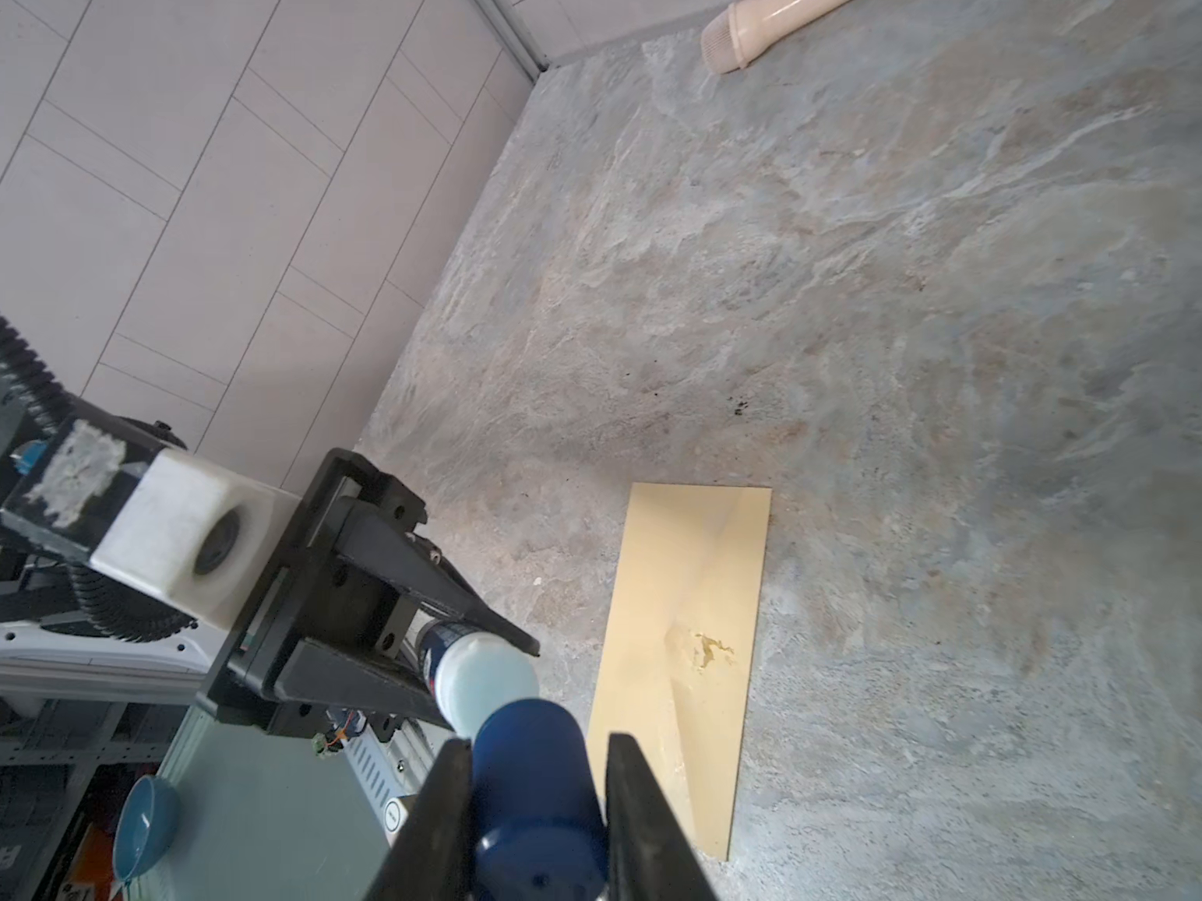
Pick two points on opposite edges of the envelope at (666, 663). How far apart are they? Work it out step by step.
Actual span: about 10.7 cm
Endpoints: (602, 656), (749, 674)
Apparent span = sqrt((749 - 602)^2 + (674 - 656)^2) = 148 px
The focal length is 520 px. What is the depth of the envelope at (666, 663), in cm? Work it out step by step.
Distance from the camera = focal length * actual span / apparent span = 520 * 10.7 / 148 = 37.6 cm
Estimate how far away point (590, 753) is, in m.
0.391
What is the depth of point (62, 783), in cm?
172.3
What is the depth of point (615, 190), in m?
0.582
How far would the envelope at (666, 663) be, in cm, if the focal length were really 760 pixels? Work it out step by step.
Distance from the camera = focal length * actual span / apparent span = 760 * 10.7 / 148 = 54.9 cm
